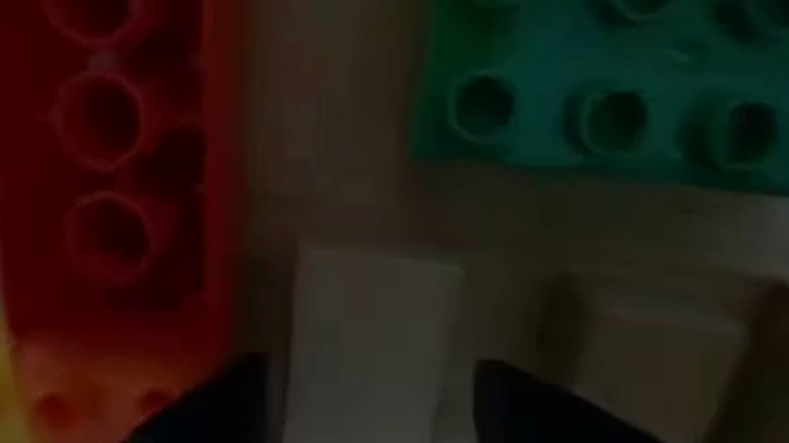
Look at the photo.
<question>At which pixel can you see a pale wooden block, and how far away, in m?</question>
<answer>(363,403), 0.11 m</answer>
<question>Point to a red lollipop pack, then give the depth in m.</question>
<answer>Can't see any red lollipop pack.</answer>
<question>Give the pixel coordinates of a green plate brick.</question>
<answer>(664,49)</answer>
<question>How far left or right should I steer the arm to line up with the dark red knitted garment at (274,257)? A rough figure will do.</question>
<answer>Not visible.</answer>
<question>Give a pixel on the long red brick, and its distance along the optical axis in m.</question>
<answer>(112,140), 0.09 m</answer>
